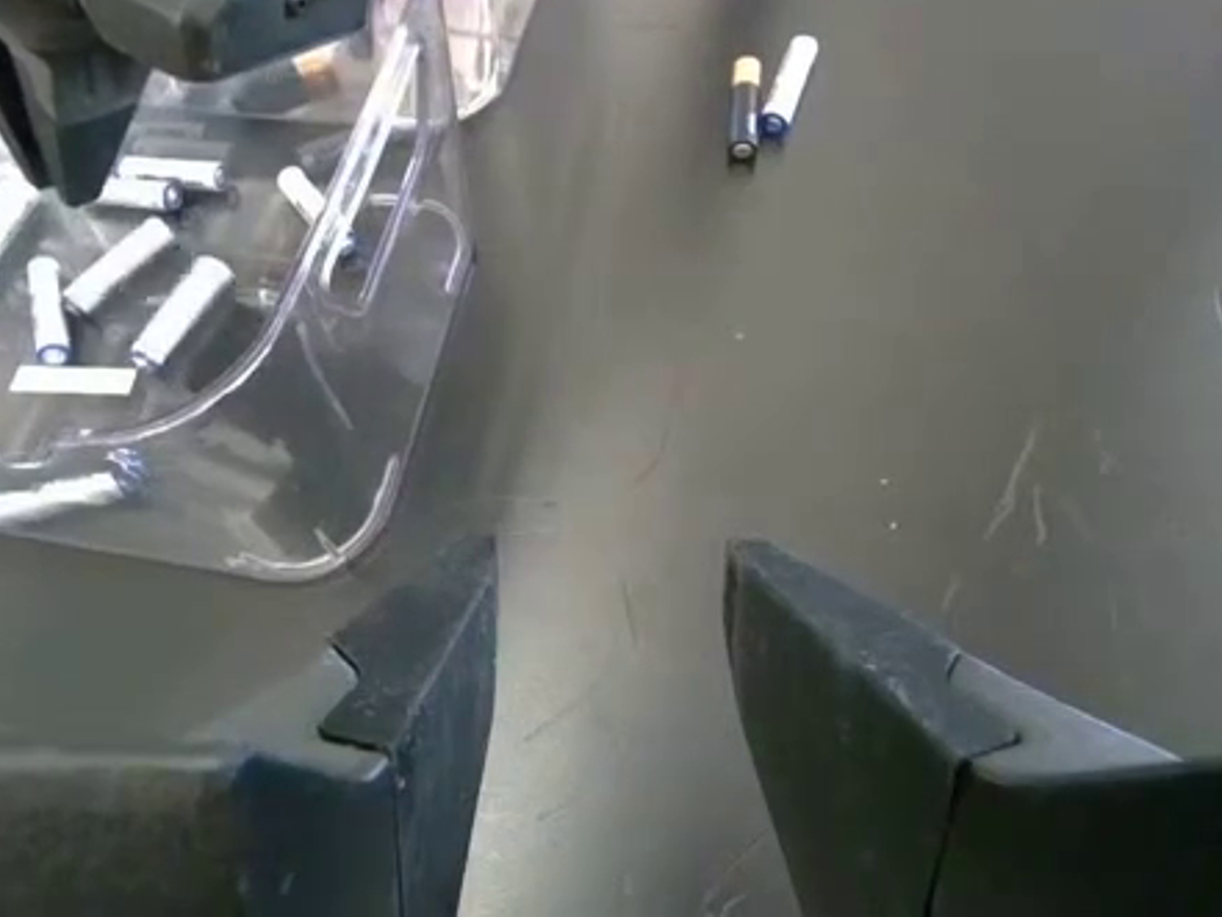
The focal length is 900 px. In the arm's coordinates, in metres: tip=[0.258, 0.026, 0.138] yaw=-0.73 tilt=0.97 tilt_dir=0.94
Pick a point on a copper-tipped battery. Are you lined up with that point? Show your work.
Copper-tipped battery: at (749, 73)
Going straight down, the gripper lands at: (654, 812)
Offset right in the image ~ 0.054 m
Offset up in the image ~ 0.241 m
Image right, in the arm's axes = (cos(yaw), sin(yaw)) = (cos(-0.73), sin(-0.73)) = (0.745, -0.667)
Image up, in the arm's axes = (-sin(yaw), cos(yaw)) = (0.667, 0.745)
Move = offset right * image right + offset up * image up = 0.054 * (0.745, -0.667) + 0.241 * (0.667, 0.745) = (0.201, 0.144) m
Target = tip + move = (0.258, 0.026) + (0.201, 0.144) = (0.459, 0.170) m
Length of the move = sqrt(0.201**2 + 0.144**2) = 0.247 m
Lined up (within 0.02 m)? 0.247 >= 0.02, so no
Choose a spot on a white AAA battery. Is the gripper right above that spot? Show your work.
White AAA battery: at (54, 350)
Going straight down, the gripper lands at: (654, 812)
Offset right in the image ~ -0.189 m
Offset up in the image ~ 0.146 m
Image right, in the arm's axes = (cos(yaw), sin(yaw)) = (cos(-0.73), sin(-0.73)) = (0.745, -0.667)
Image up, in the arm's axes = (-sin(yaw), cos(yaw)) = (0.667, 0.745)
Move = offset right * image right + offset up * image up = -0.189 * (0.745, -0.667) + 0.146 * (0.667, 0.745) = (-0.043, 0.235) m
Target = tip + move = (0.258, 0.026) + (-0.043, 0.235) = (0.215, 0.261) m
Length of the move = sqrt((-0.043)**2 + 0.235**2) = 0.239 m
Lined up (within 0.02 m)? 0.239 >= 0.02, so no
